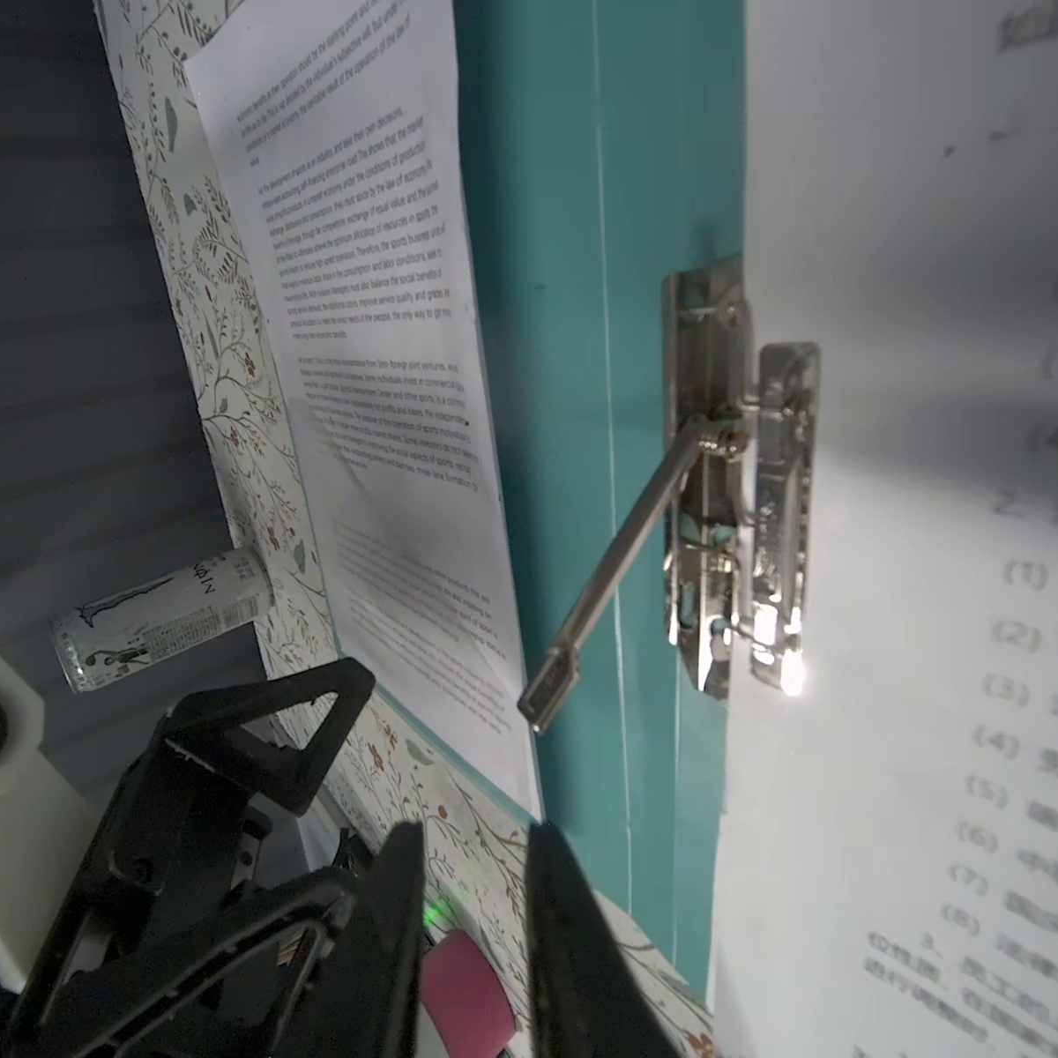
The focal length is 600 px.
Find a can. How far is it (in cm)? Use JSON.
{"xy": [121, 633], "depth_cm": 41.9}
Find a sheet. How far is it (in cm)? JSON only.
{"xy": [326, 82], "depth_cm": 20.8}
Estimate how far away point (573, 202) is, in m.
0.141
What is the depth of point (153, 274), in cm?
49.7
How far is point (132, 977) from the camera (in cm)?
14.8
